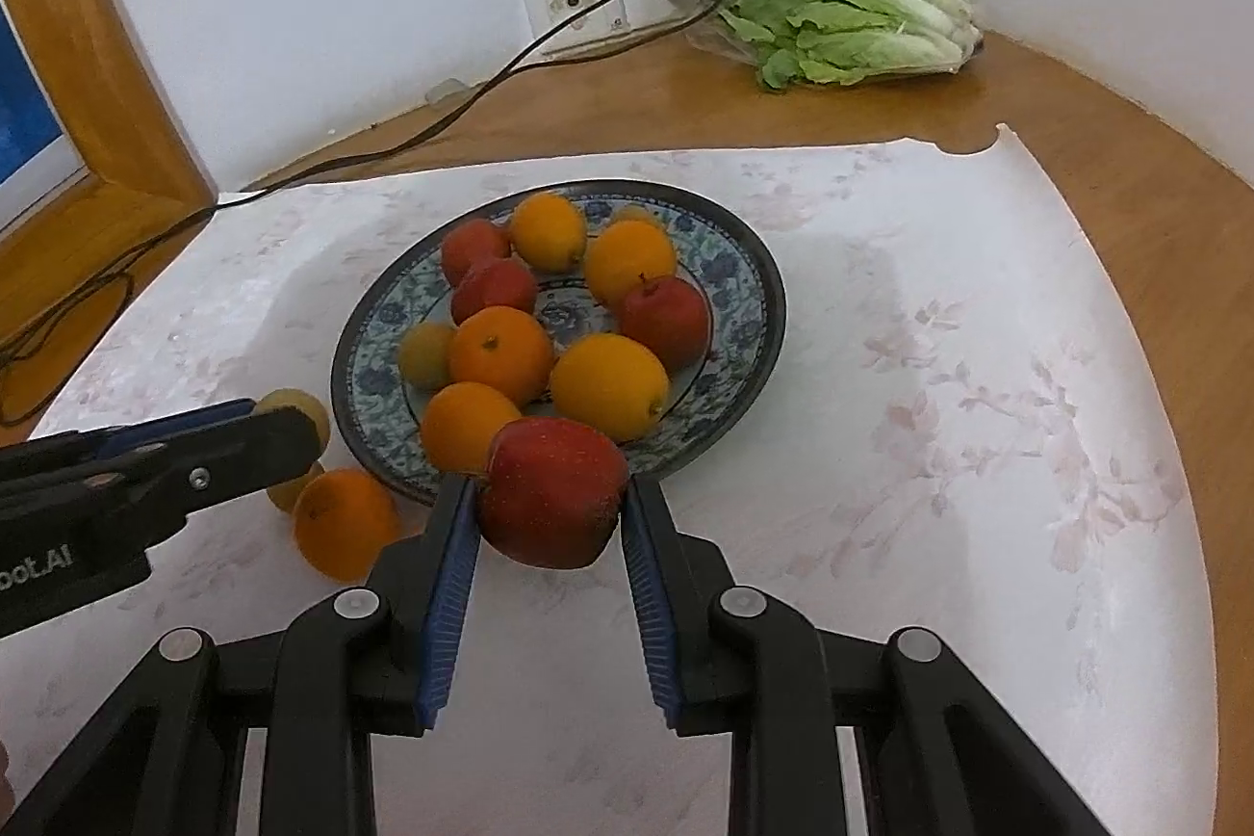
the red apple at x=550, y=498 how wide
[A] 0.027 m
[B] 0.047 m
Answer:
A
